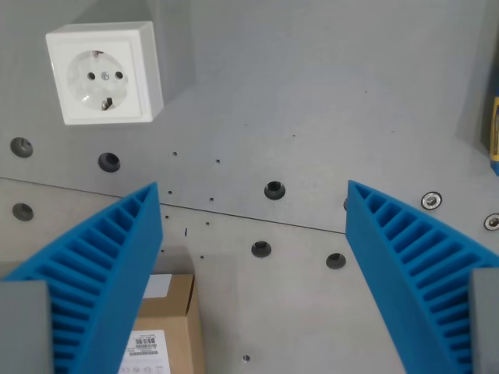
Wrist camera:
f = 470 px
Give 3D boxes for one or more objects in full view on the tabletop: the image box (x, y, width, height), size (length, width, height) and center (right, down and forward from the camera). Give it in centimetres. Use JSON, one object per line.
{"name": "white power socket", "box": [46, 21, 118, 104], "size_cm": [6.3, 6.2, 5.1], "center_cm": [-9.8, -8.2, 33.7]}

